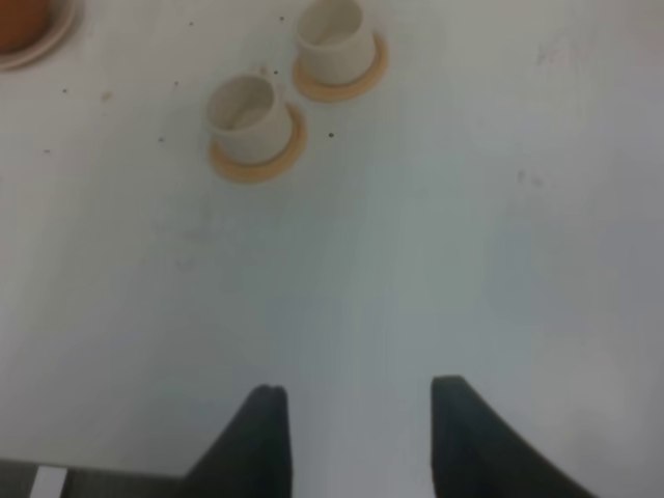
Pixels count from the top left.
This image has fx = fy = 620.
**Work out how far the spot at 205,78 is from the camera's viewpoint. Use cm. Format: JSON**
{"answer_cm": 52.8}

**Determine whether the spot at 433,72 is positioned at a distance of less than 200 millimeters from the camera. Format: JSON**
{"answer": false}

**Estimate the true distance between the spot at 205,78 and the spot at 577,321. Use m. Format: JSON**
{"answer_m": 0.353}

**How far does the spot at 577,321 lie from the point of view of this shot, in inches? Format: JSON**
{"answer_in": 13.6}

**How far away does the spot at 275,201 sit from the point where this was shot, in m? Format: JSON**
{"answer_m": 0.441}

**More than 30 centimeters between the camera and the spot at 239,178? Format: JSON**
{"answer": true}

